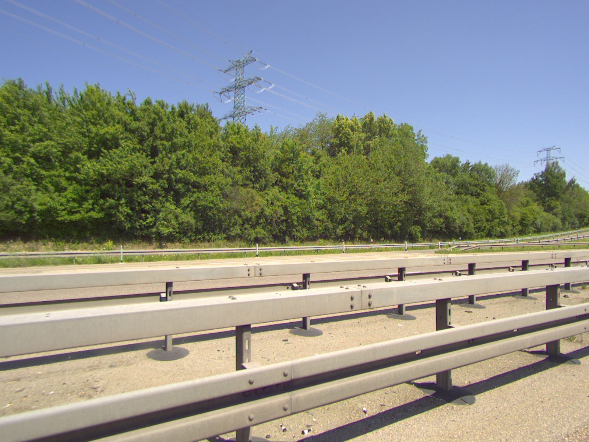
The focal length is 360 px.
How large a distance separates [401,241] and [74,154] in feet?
111

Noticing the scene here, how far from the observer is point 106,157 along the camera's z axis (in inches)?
997

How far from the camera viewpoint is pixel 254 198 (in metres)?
34.8

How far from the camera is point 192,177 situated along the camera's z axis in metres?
31.3

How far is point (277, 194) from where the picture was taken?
36748 mm

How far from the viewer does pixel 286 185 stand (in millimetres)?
39277

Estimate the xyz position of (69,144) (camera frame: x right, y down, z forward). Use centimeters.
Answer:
(-1597, -522, 2509)

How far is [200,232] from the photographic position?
3107 cm

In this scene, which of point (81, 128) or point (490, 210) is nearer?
point (81, 128)

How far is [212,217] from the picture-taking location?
104 ft

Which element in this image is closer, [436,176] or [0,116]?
[0,116]

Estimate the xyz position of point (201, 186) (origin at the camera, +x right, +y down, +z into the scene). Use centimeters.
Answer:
(-827, -297, 3202)

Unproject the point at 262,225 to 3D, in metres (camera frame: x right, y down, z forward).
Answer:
(-3.15, 0.40, 35.20)

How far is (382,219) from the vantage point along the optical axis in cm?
4628

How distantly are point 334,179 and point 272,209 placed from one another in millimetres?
9437

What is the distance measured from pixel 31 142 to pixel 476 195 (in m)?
67.2

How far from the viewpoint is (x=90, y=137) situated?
1013 inches

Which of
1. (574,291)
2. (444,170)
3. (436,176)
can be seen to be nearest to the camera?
(574,291)

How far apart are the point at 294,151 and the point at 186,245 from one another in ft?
56.5

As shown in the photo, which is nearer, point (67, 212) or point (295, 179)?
point (67, 212)

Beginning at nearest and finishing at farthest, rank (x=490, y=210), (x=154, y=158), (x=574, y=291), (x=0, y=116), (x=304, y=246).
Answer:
1. (x=574, y=291)
2. (x=0, y=116)
3. (x=154, y=158)
4. (x=304, y=246)
5. (x=490, y=210)

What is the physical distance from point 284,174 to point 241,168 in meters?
5.47

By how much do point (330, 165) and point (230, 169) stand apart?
12.3 meters
